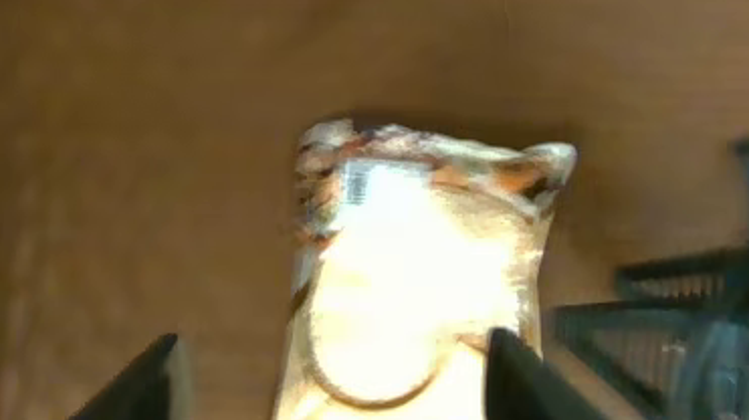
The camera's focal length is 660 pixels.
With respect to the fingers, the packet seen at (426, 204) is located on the right.
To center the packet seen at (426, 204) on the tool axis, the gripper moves 4.8 cm right and 12.8 cm down.
